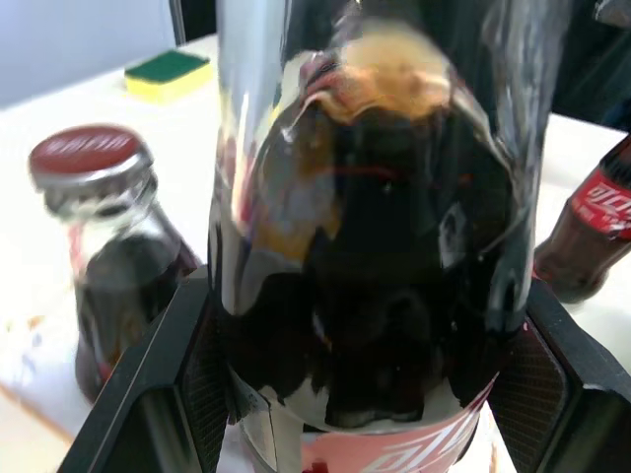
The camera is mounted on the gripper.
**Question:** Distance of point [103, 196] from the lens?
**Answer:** around 4.4 inches

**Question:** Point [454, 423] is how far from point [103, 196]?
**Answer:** around 4.2 inches

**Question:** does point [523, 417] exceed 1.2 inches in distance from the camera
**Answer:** yes

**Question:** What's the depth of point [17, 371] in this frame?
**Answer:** around 9.5 inches

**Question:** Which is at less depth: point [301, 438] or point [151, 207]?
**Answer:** point [301, 438]

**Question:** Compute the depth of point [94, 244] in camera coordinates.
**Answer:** around 4.8 inches

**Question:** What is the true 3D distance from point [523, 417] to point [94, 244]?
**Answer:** around 4.8 inches

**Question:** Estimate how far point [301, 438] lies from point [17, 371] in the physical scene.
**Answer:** around 10.3 inches

